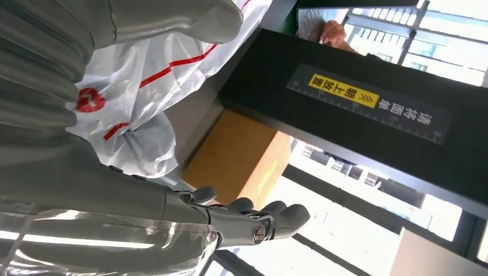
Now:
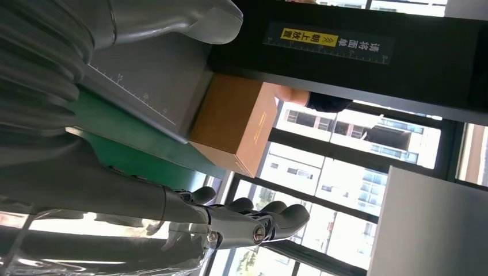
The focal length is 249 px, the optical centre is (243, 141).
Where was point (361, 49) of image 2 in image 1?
[406, 117]
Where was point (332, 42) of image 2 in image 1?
[371, 102]
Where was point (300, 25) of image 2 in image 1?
[334, 74]
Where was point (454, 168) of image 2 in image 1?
[475, 247]
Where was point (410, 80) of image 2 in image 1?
[469, 171]
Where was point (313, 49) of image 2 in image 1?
[346, 106]
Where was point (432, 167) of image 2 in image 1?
[450, 239]
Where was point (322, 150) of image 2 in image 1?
[332, 195]
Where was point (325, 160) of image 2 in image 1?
[333, 204]
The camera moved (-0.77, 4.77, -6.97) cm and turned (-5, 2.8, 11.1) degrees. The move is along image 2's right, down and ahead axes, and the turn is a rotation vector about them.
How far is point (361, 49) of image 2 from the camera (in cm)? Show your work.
Match in image 1: (406, 117)
Lens distortion: small
With the camera's turn undone = (406, 117) rotated by (5, -2.8, -11.1) degrees = (382, 66)
Parallax in x = 382 - 361 = 21 px
Pixels from centre = 382 - 243 = 139 px
Depth = (focal length × move right - pixels from centre × move ahead) / parallax = (249 × (-0.77) - 139 × (-6.97)) / 21 = (-191.73 - (-968.83)) / 21 = 777.1 / 21 = 37.0 cm
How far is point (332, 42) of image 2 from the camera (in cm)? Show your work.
Match in image 1: (371, 102)
Lens distortion: small
With the camera's turn undone = (371, 102) rotated by (5, -2.8, -11.1) degrees = (347, 58)
Parallax in y = 58 - 42 = 16 px
Pixels from centre = 58 - 141 = -83 px
Depth = (focal length × move down - pixels from centre × move ahead) / parallax = (249 × 4.77 - (-83) × (-6.97)) / 16 = (1187.73 - 578.51) / 16 = 609.22 / 16 = 38.1 cm
